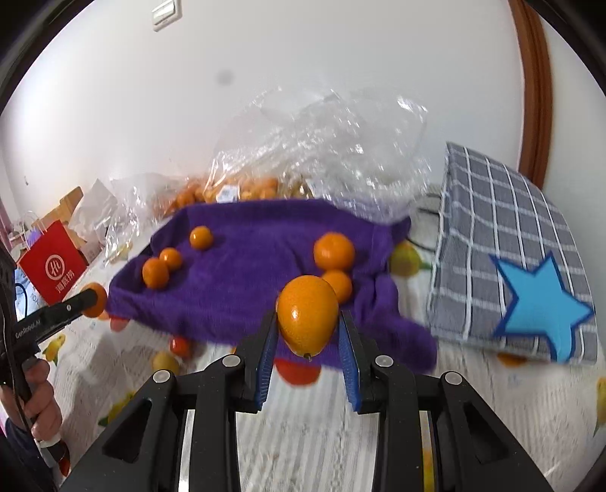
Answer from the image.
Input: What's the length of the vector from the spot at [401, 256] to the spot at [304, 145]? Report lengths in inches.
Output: 9.7 in
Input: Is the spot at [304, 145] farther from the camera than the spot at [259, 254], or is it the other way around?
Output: the spot at [304, 145]
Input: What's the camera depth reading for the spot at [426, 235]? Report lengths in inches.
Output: 11.2 in
